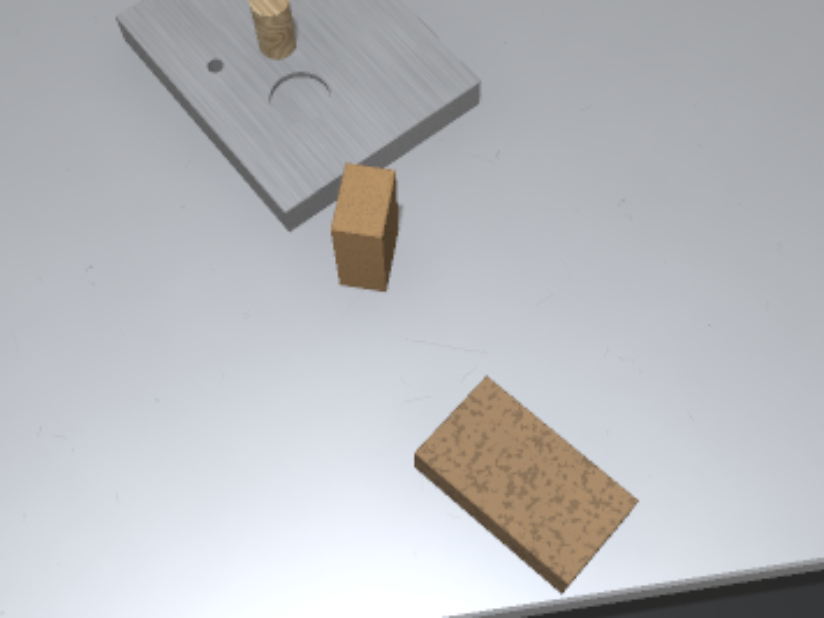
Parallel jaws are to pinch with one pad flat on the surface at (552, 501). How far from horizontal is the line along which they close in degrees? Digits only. 90
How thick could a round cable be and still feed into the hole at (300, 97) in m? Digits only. 0.033
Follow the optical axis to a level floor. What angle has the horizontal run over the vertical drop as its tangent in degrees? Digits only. 25
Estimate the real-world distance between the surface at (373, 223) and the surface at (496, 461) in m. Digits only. 0.129
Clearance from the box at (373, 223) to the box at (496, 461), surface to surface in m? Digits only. 0.077
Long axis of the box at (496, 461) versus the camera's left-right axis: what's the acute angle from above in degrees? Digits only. 42
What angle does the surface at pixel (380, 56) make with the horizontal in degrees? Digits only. 0
